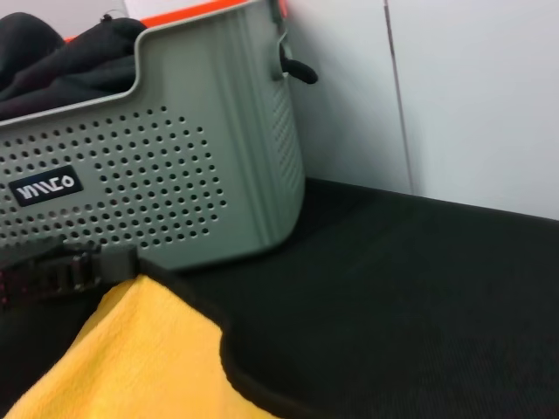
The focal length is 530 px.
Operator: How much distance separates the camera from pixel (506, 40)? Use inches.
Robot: Depth: 13.7in.
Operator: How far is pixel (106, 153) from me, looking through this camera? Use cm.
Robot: The camera is 36.2cm from pixel (106, 153).
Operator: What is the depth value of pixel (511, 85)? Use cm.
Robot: It's 35.7cm away.
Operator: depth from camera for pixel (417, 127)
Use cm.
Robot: Roughly 43.0cm.
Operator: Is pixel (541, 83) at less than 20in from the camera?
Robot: Yes
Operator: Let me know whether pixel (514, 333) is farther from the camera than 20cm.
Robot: Yes
